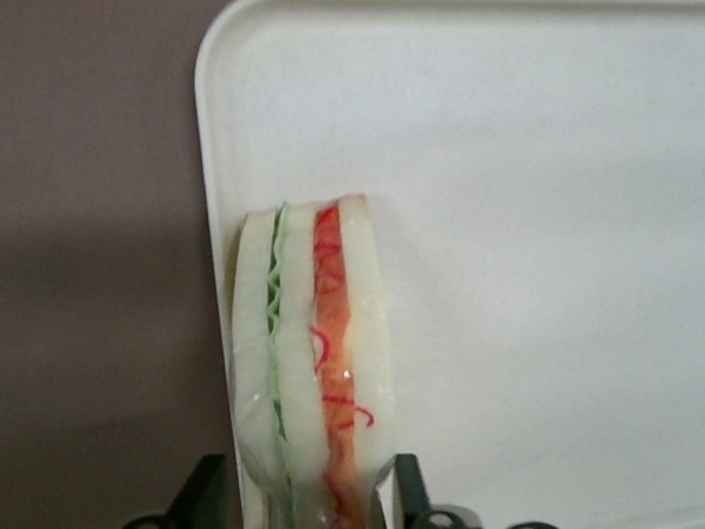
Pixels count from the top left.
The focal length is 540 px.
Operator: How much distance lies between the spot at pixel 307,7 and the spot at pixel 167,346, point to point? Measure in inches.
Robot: 5.5
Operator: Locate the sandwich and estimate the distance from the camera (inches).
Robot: 314,333, 5.7 inches
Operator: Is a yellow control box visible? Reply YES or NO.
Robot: NO
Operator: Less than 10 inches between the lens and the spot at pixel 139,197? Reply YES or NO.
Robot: YES
